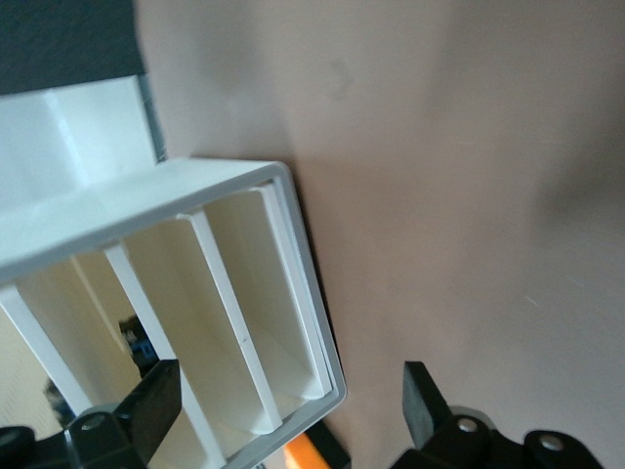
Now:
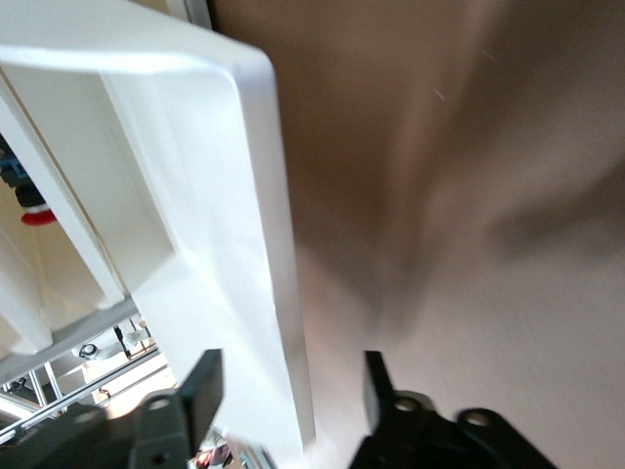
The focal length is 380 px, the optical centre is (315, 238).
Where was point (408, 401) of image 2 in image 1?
on the gripper
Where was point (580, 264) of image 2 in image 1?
out of view
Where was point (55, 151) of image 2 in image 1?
[175, 329]
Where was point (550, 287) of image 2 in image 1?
out of view
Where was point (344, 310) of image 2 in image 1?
hidden
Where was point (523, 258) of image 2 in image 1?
out of view
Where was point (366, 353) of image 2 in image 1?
on the gripper
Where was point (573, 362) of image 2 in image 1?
out of view
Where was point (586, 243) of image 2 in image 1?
out of view
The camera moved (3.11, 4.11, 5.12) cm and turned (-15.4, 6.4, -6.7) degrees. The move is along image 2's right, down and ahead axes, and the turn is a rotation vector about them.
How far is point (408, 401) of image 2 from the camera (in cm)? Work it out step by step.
Match in image 1: it moves with the camera, so can't triangulate
Estimated depth ≈ 11.5 cm
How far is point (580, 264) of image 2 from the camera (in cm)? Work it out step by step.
Match in image 1: out of view, so can't triangulate
Estimated depth ≈ 13.4 cm
